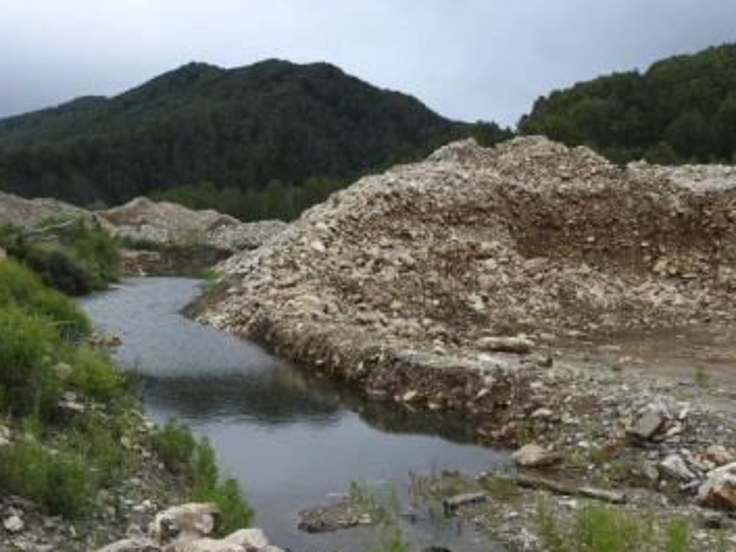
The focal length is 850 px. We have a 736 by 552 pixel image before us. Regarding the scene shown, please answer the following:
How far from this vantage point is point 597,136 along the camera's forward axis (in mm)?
59023

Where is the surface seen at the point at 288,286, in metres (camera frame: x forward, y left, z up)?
(17.46, 1.65, -0.22)

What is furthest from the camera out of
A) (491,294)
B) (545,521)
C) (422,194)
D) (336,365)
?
(422,194)

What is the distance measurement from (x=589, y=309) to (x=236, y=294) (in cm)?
741

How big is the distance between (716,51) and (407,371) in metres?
64.1

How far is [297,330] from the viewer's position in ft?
48.9

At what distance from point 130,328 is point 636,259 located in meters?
11.3

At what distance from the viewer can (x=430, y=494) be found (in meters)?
7.90

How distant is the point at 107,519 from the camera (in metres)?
6.24

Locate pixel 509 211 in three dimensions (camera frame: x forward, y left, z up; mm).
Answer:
(20249, -3300, 1505)

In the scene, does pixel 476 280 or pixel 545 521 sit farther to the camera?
pixel 476 280

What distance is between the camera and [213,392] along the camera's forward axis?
38.9ft

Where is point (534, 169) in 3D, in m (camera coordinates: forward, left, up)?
(22.30, -4.26, 2.72)

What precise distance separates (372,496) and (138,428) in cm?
279

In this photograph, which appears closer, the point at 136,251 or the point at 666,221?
the point at 666,221

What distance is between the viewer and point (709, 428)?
8.52 m

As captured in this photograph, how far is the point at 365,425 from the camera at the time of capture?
10.6 m

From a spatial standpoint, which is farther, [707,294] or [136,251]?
[136,251]

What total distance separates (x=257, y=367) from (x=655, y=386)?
6210 millimetres

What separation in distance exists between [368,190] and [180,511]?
14.8 meters

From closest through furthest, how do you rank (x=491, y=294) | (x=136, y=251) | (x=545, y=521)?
(x=545, y=521), (x=491, y=294), (x=136, y=251)

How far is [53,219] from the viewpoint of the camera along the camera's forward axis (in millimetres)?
36123

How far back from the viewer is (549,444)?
916 cm
